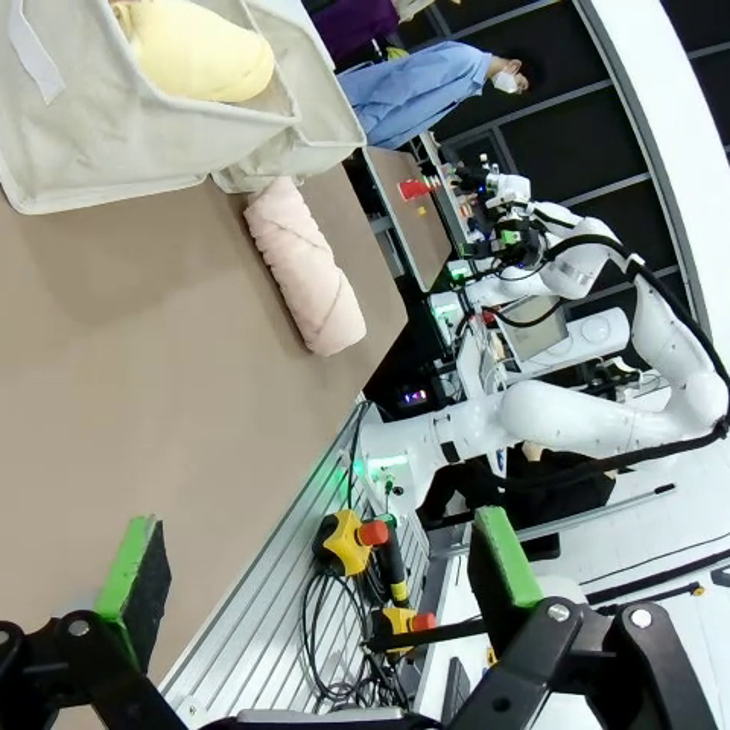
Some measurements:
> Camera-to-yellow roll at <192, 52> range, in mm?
387
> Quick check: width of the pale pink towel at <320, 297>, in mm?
72
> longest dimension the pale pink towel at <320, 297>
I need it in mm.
207
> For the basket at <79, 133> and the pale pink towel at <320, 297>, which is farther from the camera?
pale pink towel
